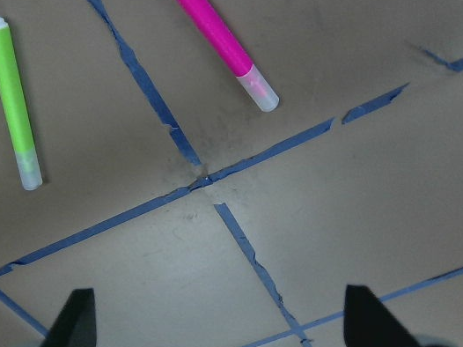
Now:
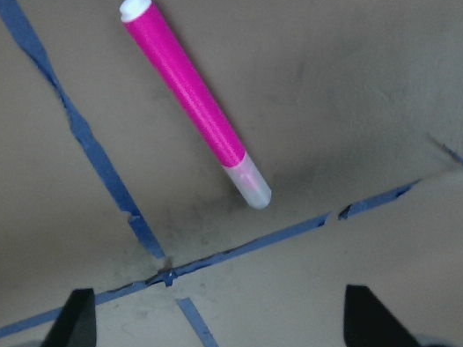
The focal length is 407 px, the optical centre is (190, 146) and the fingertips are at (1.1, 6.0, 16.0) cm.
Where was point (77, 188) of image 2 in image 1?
[129, 106]
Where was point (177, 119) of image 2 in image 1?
[197, 42]
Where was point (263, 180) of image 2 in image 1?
[270, 88]
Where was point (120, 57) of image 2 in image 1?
out of view
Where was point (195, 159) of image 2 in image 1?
[215, 76]
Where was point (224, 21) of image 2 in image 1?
out of view
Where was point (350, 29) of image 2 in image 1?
out of view
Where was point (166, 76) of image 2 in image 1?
[184, 4]
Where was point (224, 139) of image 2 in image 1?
[233, 52]
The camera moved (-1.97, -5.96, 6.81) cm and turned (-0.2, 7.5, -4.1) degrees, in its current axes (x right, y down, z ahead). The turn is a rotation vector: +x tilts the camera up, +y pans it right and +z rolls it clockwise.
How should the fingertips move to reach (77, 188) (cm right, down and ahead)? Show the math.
Same point in image 1: (129, 106)
Lens distortion: small
Corrected for the turn = (129, 106) rotated by (0.2, -7.5, 4.1) degrees = (76, 97)
Disparity in y = 97 - 188 = -91 px
Pixels from centre = 97 - 146 = -49 px
Depth = (focal length * move down - pixels from centre * move ahead) / disparity = (407 * (-5.96) - (-49) * 6.81) / (-91) = (-2425.72 - (-333.69)) / (-91) = -2092.03 / (-91) = 23.0 cm
Right of the camera = (x - centre x) * depth / focal length = (77 - 190) * 23.0 / 407 = -6.4 cm
Down from the camera = (y - centre y) * depth / focal length = (188 - 146) * 23.0 / 407 = 2.4 cm
Offset = (right, down, depth) - fingertips = (-6.4, 2.4, 23.0) - (1.1, 6.0, 16.0) = (-7.5, -3.6, 7.0) cm
Is that point where the fingertips would close? no
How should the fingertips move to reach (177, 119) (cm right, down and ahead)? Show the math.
Same point in image 1: (197, 42)
Lens distortion: small
Corrected for the turn = (197, 42) rotated by (0.2, -7.5, 4.1) degrees = (151, 39)
Disparity in y = 39 - 119 = -80 px
Pixels from centre = 39 - 146 = -107 px
Depth = (focal length * move down - pixels from centre * move ahead) / disparity = (407 * (-5.96) - (-107) * 6.81) / (-80) = (-2425.72 - (-728.67)) / (-80) = -1697.05 / (-80) = 21.2 cm
Right of the camera = (x - centre x) * depth / focal length = (177 - 190) * 21.2 / 407 = -0.7 cm
Down from the camera = (y - centre y) * depth / focal length = (119 - 146) * 21.2 / 407 = -1.4 cm
Offset = (right, down, depth) - fingertips = (-0.7, -1.4, 21.2) - (1.1, 6.0, 16.0) = (-1.8, -7.4, 5.2) cm
Is that point where the fingertips would close? no
